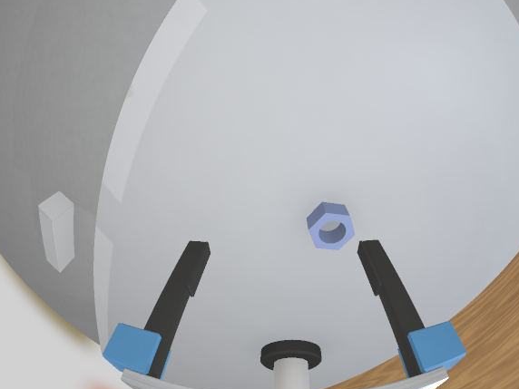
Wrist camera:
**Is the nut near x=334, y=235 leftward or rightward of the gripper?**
right

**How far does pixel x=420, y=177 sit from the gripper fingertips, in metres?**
0.125 m

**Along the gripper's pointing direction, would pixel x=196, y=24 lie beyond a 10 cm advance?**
nope

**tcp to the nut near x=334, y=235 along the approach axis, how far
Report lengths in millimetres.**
41 mm

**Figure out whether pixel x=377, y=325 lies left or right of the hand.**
right

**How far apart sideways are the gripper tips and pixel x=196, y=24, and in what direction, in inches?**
2.3 in to the left

